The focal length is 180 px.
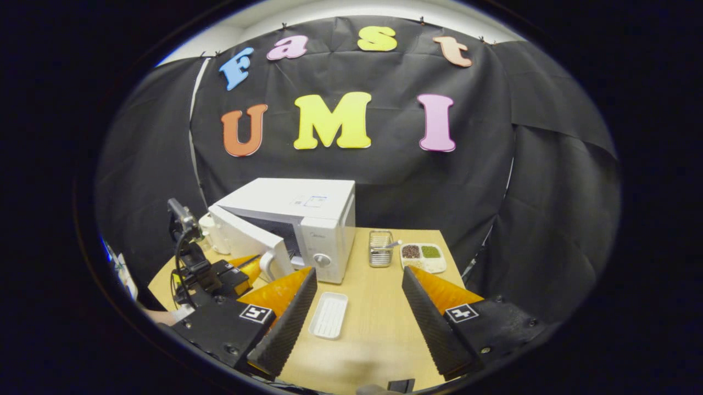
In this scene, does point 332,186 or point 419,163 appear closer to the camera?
point 332,186

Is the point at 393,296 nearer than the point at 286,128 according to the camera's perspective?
Yes

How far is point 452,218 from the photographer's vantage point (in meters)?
0.796

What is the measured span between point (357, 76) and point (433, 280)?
86.9 centimetres

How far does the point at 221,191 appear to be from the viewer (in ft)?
2.945

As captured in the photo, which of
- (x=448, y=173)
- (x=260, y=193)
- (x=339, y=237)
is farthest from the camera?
(x=448, y=173)

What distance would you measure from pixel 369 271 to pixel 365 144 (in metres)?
0.590

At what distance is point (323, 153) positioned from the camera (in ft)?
2.556

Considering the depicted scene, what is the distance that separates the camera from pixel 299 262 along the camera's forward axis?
52.6 centimetres

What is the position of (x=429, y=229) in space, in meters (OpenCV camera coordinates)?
(0.391, 0.163, 0.847)

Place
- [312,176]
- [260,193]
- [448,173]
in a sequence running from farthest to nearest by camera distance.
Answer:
[312,176], [448,173], [260,193]

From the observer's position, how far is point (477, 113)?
0.544 meters

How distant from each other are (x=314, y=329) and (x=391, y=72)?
1.090 metres

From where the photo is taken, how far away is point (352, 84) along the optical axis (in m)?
0.624

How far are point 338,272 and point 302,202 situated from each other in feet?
0.799

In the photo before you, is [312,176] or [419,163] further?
[312,176]

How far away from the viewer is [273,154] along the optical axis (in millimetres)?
794

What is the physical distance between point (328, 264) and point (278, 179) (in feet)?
1.521

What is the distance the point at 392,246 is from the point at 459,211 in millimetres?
511

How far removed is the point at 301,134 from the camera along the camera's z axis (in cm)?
74.7

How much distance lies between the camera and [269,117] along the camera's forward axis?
2.318 feet

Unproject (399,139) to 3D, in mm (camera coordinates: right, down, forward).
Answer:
(196, -307, 697)

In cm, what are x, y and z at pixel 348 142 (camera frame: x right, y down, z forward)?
(-2.6, -30.4, 75.0)
